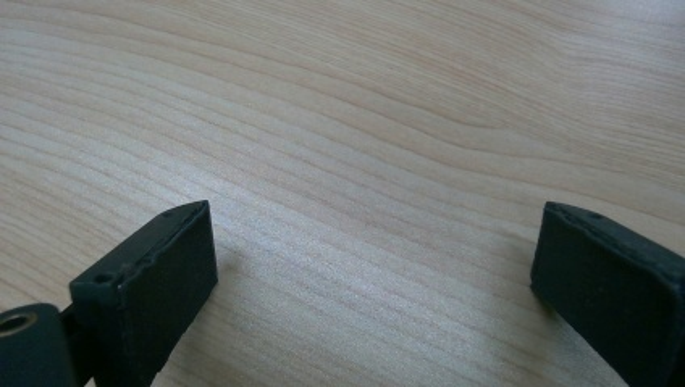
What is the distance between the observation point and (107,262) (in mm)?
60

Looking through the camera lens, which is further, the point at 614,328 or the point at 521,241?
the point at 521,241

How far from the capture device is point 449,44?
0.463ft

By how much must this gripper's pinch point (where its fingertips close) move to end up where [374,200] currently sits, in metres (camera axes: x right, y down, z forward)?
(0.001, -0.004, -0.003)

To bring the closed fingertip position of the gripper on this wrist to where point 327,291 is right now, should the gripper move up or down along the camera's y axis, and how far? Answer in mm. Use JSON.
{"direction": "down", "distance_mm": 21}

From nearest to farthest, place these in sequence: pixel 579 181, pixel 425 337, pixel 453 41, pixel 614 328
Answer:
pixel 614 328
pixel 425 337
pixel 579 181
pixel 453 41

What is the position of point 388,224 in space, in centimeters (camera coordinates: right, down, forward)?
(1.4, 1.0, 10.6)

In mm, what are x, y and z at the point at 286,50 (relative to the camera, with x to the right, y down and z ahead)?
(-22, -57, 140)

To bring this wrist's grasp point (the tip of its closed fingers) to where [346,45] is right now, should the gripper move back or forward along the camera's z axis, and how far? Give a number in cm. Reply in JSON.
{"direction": "forward", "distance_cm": 2.9}

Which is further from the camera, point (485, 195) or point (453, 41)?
point (453, 41)

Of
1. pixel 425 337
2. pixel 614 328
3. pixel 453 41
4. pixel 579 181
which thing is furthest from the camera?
pixel 453 41

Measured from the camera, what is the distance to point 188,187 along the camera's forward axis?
4.42 inches

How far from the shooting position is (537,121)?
12.3 cm

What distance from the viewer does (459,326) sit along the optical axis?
0.093m

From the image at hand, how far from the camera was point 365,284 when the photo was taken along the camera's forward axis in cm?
9.8

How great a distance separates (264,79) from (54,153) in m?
0.076

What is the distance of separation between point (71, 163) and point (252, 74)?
0.069 metres

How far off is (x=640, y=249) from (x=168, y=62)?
15.5cm

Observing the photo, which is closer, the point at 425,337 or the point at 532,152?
the point at 425,337

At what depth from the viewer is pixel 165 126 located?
0.123 metres

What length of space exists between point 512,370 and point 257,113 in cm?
11.0

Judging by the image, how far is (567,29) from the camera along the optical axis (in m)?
0.145

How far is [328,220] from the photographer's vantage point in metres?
0.107

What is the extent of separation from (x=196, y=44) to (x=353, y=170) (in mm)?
87

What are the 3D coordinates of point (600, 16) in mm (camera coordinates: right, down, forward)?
(110, -75, 149)

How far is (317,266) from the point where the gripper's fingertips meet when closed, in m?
0.025

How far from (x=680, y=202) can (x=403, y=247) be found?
3.50 inches
